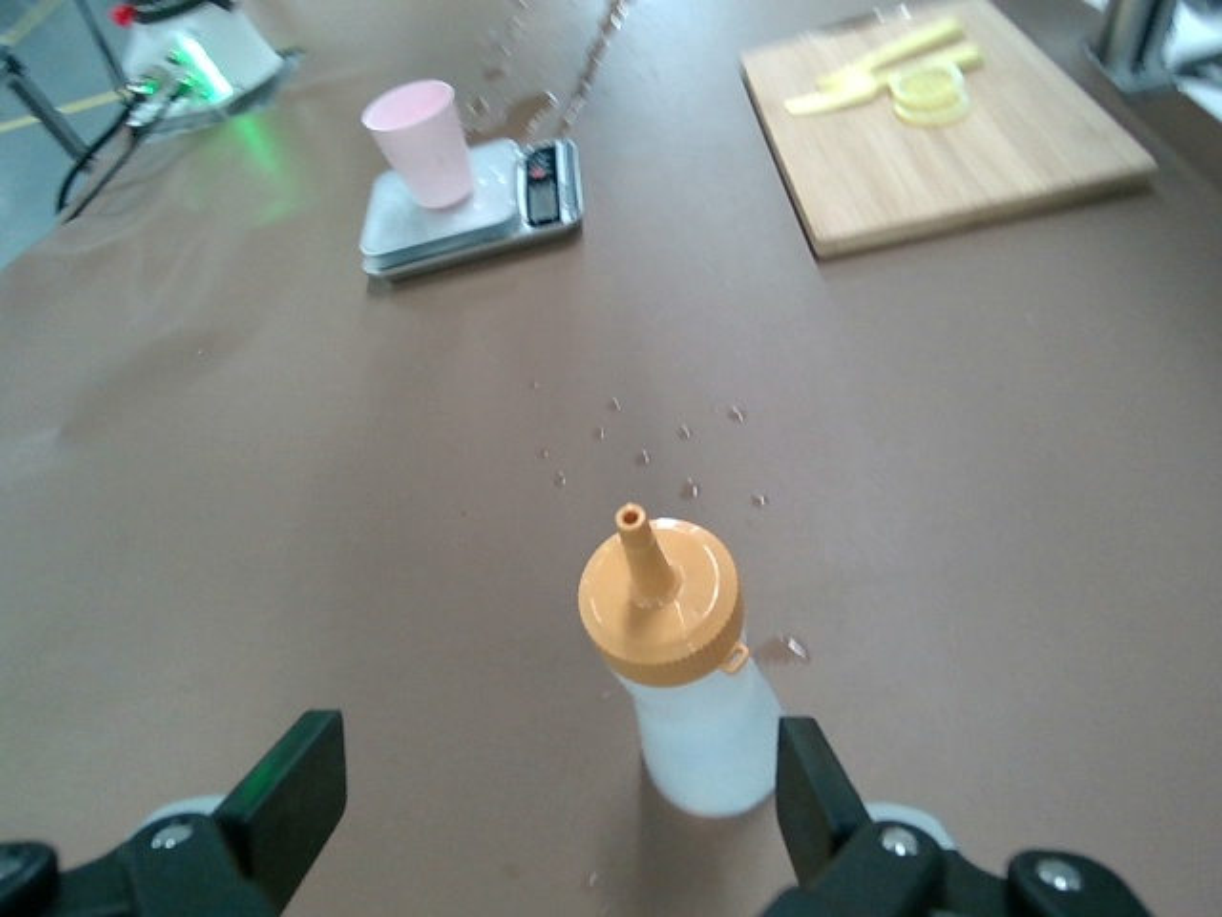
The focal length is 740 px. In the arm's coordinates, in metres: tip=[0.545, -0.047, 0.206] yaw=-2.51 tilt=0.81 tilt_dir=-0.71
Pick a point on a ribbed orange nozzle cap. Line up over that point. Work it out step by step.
Ribbed orange nozzle cap: at (659, 602)
Where the gripper would land: (705, 878)
Offset right in the image: about 0.014 m, ignoring height (the point only appears left of the landing spot because of the viewpoint)
Offset up in the image: about 0.054 m
Image right, in the arm's axes = (cos(yaw), sin(yaw)) = (cos(-2.51), sin(-2.51)) = (-0.807, -0.590)
Image up, in the arm's axes = (-sin(yaw), cos(yaw)) = (0.590, -0.807)
Move = offset right * image right + offset up * image up = 0.014 * (-0.807, -0.590) + 0.054 * (0.590, -0.807) = (0.021, -0.052) m
New position = tip + move = (0.545, -0.047) + (0.021, -0.052) = (0.566, -0.099) m
Length of the move = sqrt(0.021^2 + (-0.052)^2) = 0.056 m
Already lined up (within 0.02 m)? 0.056 >= 0.02, so no
